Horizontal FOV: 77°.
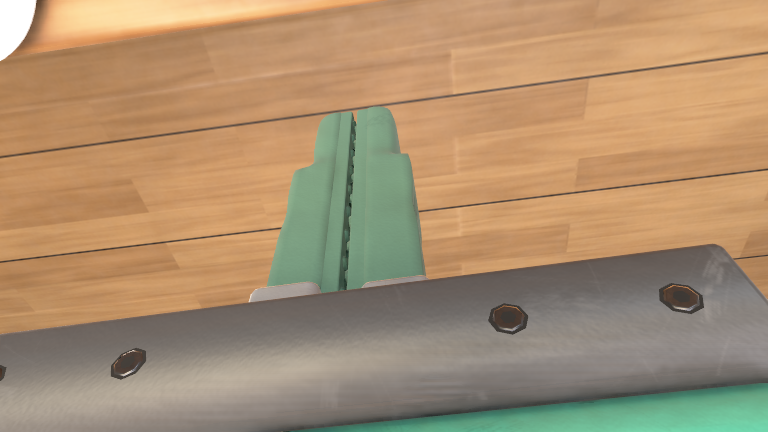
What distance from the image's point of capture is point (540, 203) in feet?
5.163

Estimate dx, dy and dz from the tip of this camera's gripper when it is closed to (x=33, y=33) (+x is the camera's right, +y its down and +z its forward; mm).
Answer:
(-350, -162, 339)

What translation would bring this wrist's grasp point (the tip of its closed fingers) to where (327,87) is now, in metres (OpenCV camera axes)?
(-0.148, -0.328, 1.165)

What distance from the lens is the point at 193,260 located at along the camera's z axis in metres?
1.695

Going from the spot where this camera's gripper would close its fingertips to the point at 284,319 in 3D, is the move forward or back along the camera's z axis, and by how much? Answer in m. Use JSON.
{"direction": "back", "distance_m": 0.085}

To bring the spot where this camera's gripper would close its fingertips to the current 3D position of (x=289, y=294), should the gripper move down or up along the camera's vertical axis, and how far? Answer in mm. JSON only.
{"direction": "down", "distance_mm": 38}

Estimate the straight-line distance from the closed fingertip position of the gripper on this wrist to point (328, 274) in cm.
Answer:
7.0

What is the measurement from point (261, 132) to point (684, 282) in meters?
1.414

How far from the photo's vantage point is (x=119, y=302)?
1.818 metres

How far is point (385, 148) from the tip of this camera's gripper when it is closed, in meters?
0.029

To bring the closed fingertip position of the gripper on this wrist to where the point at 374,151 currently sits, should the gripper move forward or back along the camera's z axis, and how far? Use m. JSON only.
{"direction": "back", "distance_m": 0.028}

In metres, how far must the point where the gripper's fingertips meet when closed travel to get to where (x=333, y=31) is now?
1.169

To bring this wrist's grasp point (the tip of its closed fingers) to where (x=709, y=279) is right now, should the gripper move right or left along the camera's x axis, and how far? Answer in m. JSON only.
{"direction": "right", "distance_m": 0.048}

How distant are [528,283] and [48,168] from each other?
1.738 m

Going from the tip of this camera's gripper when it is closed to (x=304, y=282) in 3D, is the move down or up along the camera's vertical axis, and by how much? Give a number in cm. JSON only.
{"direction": "down", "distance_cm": 3.6}

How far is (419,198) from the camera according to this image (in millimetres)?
1551

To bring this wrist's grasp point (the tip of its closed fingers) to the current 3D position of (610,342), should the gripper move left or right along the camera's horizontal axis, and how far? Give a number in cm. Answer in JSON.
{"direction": "right", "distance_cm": 3.3}

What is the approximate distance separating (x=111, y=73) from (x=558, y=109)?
122.9cm

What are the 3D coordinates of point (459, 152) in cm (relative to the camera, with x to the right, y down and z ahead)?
(22.8, -19.2, 144.9)

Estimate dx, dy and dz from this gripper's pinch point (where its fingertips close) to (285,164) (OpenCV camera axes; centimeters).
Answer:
(-29.3, -13.2, 131.2)
